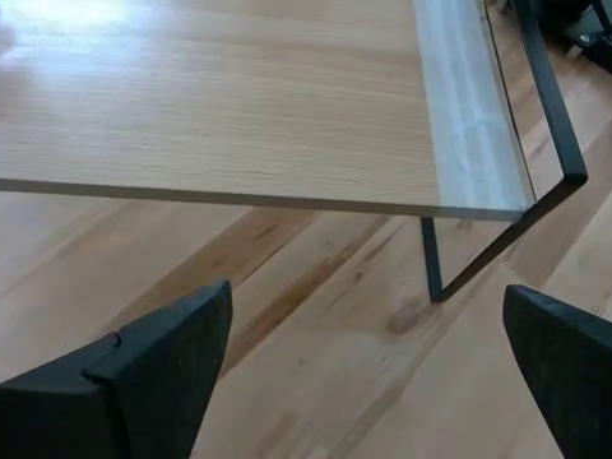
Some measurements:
Checking: how far is the spot at (506,352) from my camera right now? In centimetres, please. Digits only. 31.1
In three-dimensional space, how far apart are the spot at (129,366) and the spot at (469,426)? In centimetres, please. Digits only. 29.1
Compared with the spot at (43,88), is the spot at (541,311) farther from the camera? Answer yes or no. no
How far does the camera sit from the spot at (364,154)? In centimetres, please. Digits only. 20.5
In the actual world, the spot at (531,212) is how far from the spot at (506,352)? In centimetres, please. Digits only. 16.3
So how far away from us is the spot at (469,426) in this picture? In centimetres, please. Digits only. 28.7
